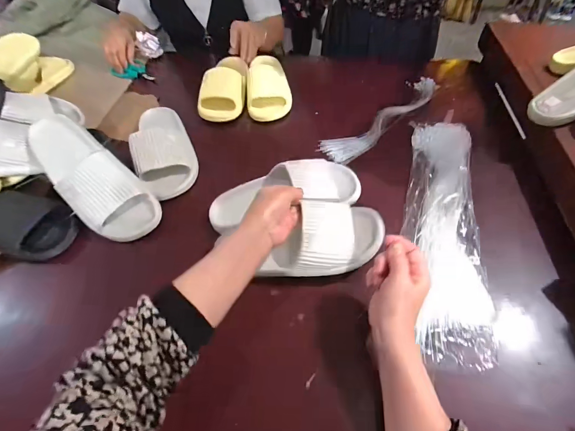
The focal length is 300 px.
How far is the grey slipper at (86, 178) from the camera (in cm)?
50.5
